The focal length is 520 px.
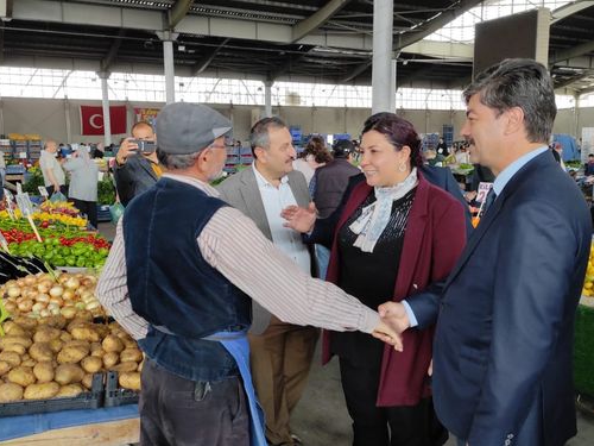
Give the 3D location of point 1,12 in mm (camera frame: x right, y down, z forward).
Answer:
(-6208, -4421, 10868)

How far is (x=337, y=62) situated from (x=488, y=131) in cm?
2335

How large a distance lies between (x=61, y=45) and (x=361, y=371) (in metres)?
20.0

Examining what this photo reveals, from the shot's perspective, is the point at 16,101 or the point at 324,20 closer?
the point at 324,20

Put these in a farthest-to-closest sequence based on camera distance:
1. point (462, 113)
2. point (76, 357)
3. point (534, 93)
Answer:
point (462, 113) → point (76, 357) → point (534, 93)

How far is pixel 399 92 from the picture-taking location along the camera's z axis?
106 feet

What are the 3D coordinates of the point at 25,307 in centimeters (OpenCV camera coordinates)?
(-141, 44, 269)

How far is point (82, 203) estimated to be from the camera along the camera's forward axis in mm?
8243

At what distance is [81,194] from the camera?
8.15m

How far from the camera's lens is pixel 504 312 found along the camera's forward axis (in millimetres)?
1177

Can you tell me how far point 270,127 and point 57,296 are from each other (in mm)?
1464

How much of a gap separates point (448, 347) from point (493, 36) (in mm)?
4472

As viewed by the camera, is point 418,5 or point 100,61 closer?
point 418,5

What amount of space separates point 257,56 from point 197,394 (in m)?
21.6

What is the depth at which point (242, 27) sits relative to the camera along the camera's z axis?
50.7 ft

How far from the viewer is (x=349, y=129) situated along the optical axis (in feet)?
104

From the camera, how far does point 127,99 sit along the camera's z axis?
26274 mm

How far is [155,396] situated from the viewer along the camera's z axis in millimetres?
1515

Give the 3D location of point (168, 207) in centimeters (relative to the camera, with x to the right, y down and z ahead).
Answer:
(-33, -4, 133)

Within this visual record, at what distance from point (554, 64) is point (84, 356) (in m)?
24.1

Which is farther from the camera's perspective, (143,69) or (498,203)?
(143,69)

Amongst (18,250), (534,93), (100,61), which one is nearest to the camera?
(534,93)

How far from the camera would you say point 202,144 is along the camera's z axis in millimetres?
1400
